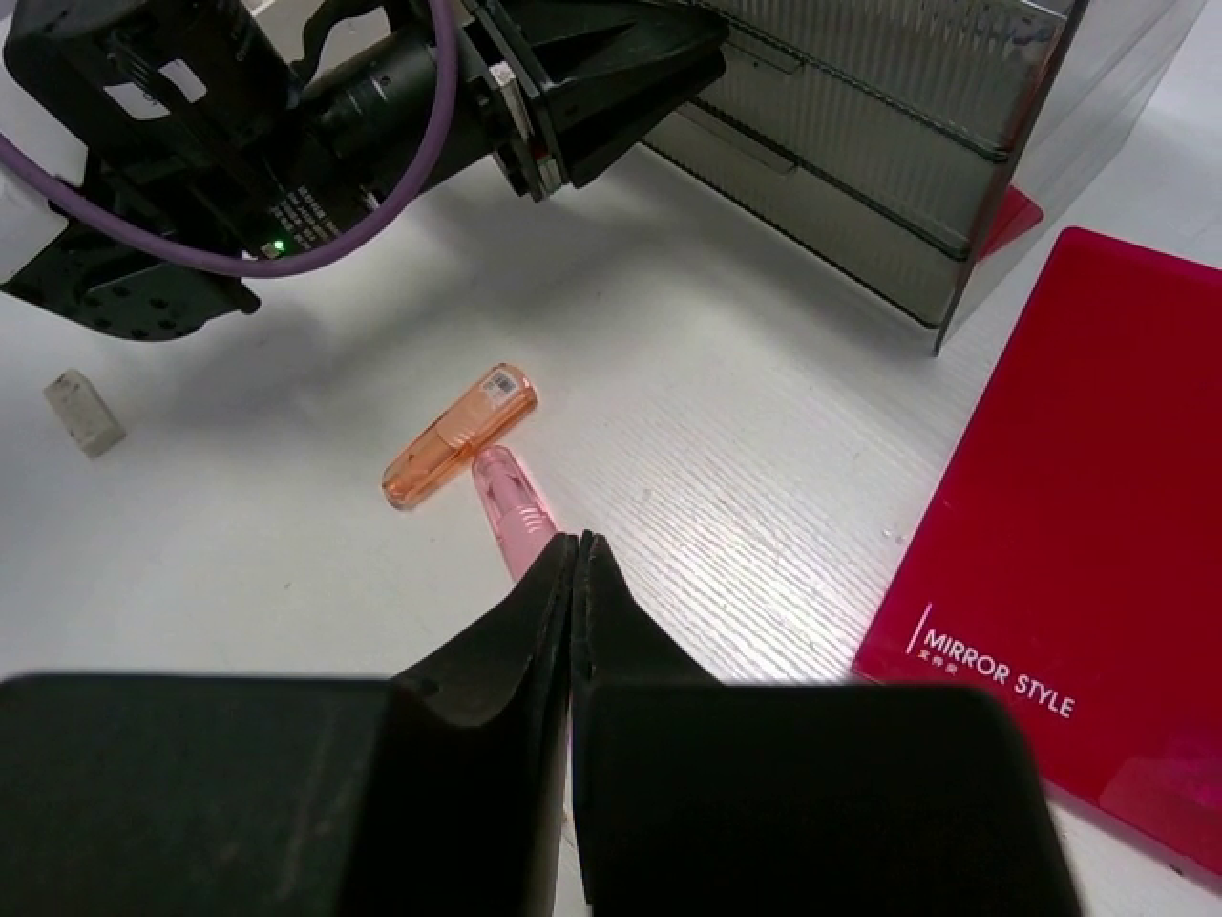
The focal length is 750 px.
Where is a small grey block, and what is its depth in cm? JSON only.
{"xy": [81, 411], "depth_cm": 40.1}
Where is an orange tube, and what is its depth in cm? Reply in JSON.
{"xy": [459, 436], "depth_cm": 35.1}
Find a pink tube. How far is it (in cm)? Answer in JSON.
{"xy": [506, 507], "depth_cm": 33.3}
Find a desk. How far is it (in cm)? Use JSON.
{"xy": [764, 440], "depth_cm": 33.6}
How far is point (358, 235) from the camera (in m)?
0.299
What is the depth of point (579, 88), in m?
0.278
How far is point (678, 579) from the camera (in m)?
0.317
